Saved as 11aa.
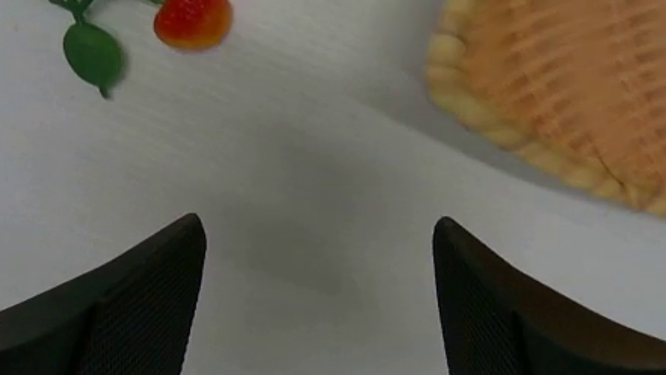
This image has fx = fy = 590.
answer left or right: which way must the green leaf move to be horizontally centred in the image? right
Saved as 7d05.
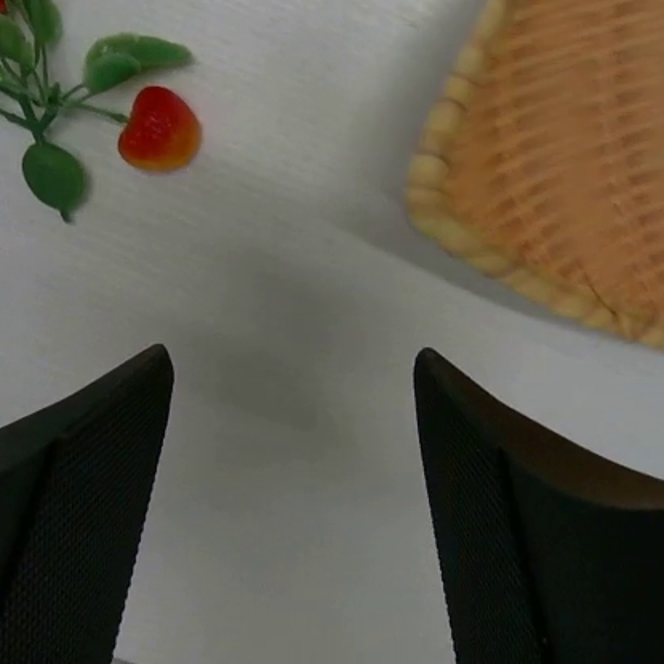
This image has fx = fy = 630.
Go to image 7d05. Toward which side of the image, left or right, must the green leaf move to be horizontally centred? right
